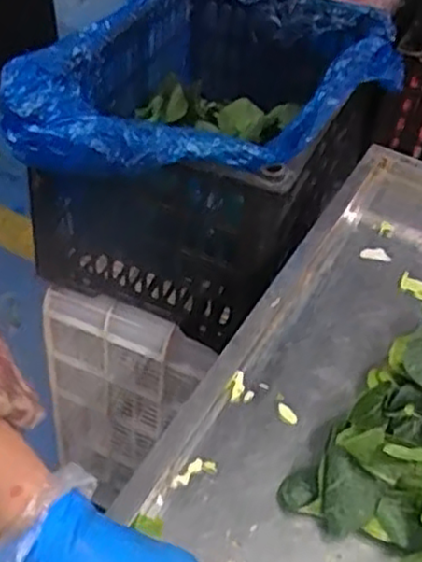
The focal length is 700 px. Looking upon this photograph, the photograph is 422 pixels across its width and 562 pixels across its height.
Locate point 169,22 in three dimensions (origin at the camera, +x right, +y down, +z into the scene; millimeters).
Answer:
(-60, -373, 987)

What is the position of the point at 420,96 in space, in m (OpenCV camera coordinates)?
(0.437, -0.385, 1.464)

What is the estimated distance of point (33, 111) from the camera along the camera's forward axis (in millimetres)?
739

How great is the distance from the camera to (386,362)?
0.619 m

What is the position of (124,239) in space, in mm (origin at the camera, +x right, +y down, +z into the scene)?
(-112, -54, 902)

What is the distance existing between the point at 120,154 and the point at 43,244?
0.262m

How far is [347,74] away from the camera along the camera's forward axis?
866 millimetres

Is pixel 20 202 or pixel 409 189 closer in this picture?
pixel 409 189

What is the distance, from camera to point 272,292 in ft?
2.059

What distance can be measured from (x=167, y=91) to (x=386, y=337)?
53.4 cm

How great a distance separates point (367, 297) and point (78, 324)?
0.458 m

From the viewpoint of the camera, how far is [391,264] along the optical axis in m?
0.709

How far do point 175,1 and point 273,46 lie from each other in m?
0.166

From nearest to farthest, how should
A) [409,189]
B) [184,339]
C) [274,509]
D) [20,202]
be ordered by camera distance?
[274,509] < [409,189] < [184,339] < [20,202]

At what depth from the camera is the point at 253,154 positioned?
0.710 metres

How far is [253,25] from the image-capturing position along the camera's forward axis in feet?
3.418

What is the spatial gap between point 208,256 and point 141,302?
14.2cm

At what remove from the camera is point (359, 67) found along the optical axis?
2.836ft

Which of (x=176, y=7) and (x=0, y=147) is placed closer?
(x=176, y=7)

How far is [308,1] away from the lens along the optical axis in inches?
37.77

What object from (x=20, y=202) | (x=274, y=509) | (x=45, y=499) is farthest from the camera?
(x=20, y=202)

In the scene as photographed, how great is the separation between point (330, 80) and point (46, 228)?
41.1 cm

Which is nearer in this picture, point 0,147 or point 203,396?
point 203,396
